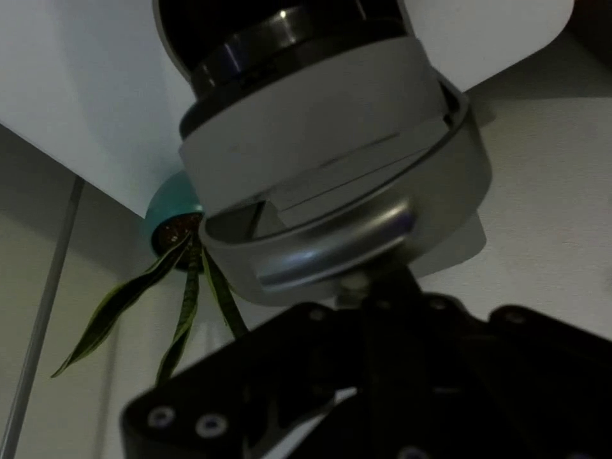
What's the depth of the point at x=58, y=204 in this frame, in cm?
approximately 122.7cm
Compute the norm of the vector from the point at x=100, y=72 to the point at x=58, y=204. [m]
approximately 0.797m
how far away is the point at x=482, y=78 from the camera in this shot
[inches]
approximately 22.9in
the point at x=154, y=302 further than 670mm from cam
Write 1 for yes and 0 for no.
1
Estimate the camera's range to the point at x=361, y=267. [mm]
approximately 142mm
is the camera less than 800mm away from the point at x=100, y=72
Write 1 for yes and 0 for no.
1
